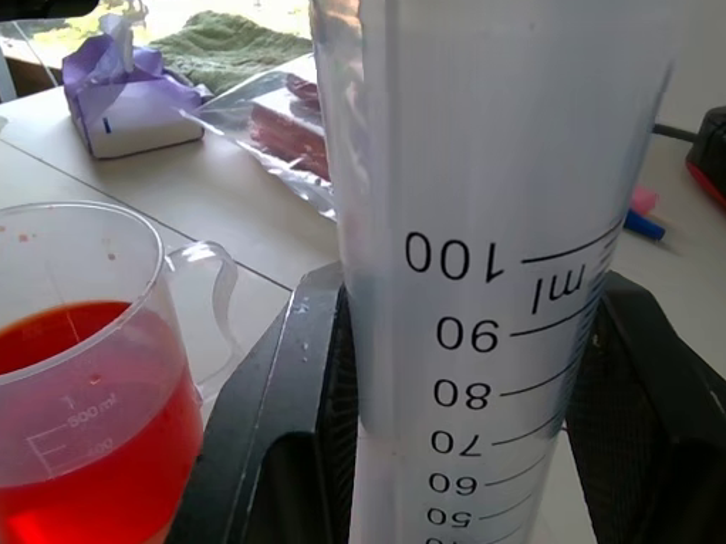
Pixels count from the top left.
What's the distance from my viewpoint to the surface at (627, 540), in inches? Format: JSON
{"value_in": 2.6}

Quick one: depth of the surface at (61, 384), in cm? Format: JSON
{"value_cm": 16.2}

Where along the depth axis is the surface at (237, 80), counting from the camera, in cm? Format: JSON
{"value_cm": 57.0}

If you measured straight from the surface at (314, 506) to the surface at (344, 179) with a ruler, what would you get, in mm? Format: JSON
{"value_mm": 37}

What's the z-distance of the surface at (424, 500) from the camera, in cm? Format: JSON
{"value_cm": 8.4}

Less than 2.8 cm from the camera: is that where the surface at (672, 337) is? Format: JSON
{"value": false}

